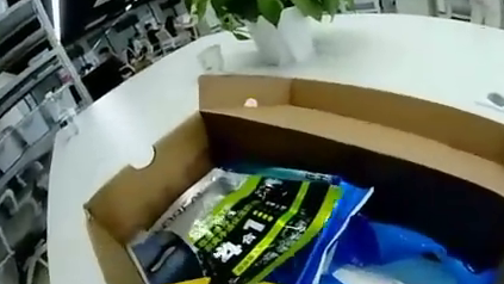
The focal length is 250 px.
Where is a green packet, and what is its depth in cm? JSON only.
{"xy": [267, 220], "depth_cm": 15.0}
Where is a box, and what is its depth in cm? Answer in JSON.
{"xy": [445, 166], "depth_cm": 9.4}
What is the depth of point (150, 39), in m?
4.957
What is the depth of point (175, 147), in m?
0.247
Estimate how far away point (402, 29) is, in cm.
51.5
